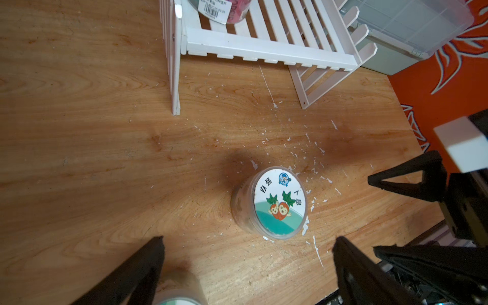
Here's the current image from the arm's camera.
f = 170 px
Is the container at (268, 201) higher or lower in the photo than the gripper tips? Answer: In the photo, the container at (268, 201) appears higher than the gripper tips.
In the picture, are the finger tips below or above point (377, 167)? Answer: The finger tips appear below point (377, 167) in the picture.
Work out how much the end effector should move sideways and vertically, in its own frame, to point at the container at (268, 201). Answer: It's 0.027m right and 0.061m down.
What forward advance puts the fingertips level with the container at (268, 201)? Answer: Approximately 0.096m.
